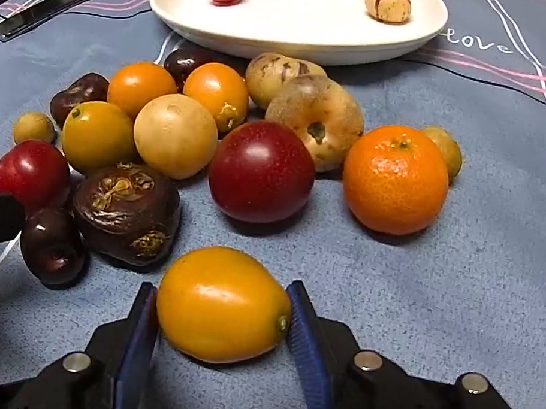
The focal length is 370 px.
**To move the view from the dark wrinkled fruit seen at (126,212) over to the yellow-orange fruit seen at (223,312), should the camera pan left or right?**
Right.

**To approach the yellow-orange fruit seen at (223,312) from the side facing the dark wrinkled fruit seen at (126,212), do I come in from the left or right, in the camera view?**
Left.

